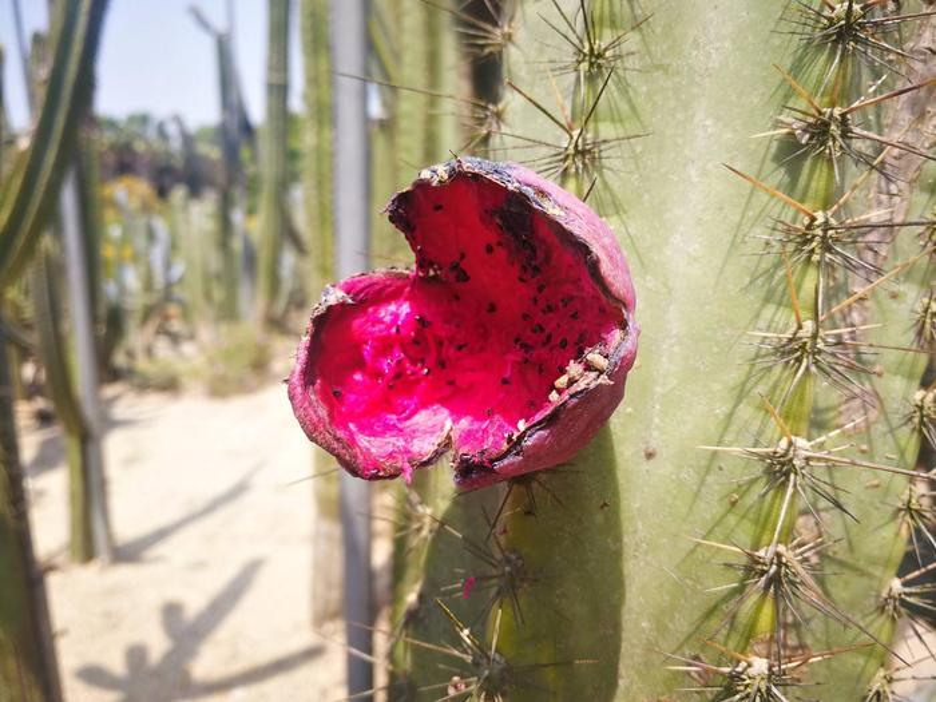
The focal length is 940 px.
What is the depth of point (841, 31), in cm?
16.1
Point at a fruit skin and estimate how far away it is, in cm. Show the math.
Position in the image: (544, 425)
Edge pixels: (338, 460), (617, 244)
Span in pixels = √((617 - 338)² + (460 - 244)²) = 353 px
Actual span ≈ 5.5 cm
Distance = focal length × actual span / span in pixels = 940 × 5.5 / 353 = 14.6 cm
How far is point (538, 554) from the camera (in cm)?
18.1
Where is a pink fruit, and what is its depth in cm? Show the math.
Position in the image: (471, 334)
Edge pixels: (324, 447), (610, 230)
Span in pixels = √((610 - 324)² + (447 - 230)²) = 359 px
Actual span ≈ 6.5 cm
Distance = focal length × actual span / span in pixels = 940 × 6.5 / 359 = 17.0 cm
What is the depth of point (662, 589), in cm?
18.0
